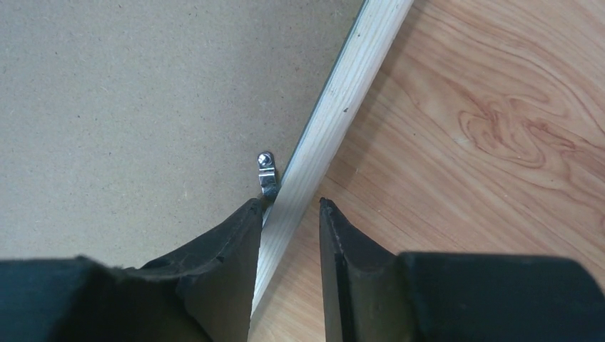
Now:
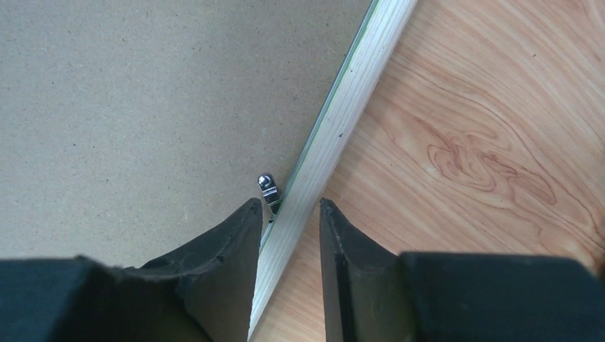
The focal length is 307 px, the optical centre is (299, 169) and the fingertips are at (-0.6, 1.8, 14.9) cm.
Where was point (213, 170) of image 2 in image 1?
[212, 146]
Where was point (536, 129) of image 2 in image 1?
[603, 90]
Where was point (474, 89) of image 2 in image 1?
[520, 41]
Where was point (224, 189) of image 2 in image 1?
[223, 167]
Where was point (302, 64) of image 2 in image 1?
[305, 30]
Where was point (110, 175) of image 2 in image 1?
[113, 148]
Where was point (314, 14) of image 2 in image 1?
out of view
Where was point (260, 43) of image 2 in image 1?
[259, 7]
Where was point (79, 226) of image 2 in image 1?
[86, 198]
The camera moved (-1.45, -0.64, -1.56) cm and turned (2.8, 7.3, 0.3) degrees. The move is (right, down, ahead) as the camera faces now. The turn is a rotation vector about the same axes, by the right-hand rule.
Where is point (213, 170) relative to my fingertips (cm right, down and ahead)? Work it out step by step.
In image 1: (212, 146)
Lens distortion: small
With the camera's turn undone = (212, 146) rotated by (-2.8, -7.3, -0.3) degrees = (168, 161)
Disparity in x = 168 - 213 = -45 px
Pixels from centre = 168 - 299 = -131 px
Depth = (focal length * move right - pixels from centre * move ahead) / disparity = (307 * (-1.45) - (-131) * (-1.56)) / (-45) = (-445.15 - 204.36) / (-45) = -649.51 / (-45) = 14.4 cm
Right of the camera = (x - centre x) * depth / focal length = (213 - 299) * 14.4 / 307 = -4.0 cm
Down from the camera = (y - centre y) * depth / focal length = (170 - 169) * 14.4 / 307 = 0.0 cm
Offset = (right, down, depth) - fingertips = (-4.0, 0.0, 14.4) - (-0.6, 1.8, 14.9) = (-3.4, -1.8, -0.5) cm
Between the fingers? maybe
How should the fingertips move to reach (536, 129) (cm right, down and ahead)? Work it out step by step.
In image 1: (603, 90)
Lens distortion: small
With the camera's turn undone = (603, 90) rotated by (-2.8, -7.3, -0.3) degrees = (531, 112)
Disparity in y = 112 - 129 = -17 px
Pixels from centre = 112 - 169 = -57 px
Depth = (focal length * move down - pixels from centre * move ahead) / disparity = (307 * (-0.64) - (-57) * (-1.56)) / (-17) = (-196.48 - 88.92) / (-17) = -285.4 / (-17) = 16.8 cm
Right of the camera = (x - centre x) * depth / focal length = (536 - 299) * 16.8 / 307 = 13.0 cm
Down from the camera = (y - centre y) * depth / focal length = (129 - 169) * 16.8 / 307 = -2.2 cm
Offset = (right, down, depth) - fingertips = (13.0, -2.2, 16.8) - (-0.6, 1.8, 14.9) = (13.6, -4.0, 1.9) cm
Between the fingers? no
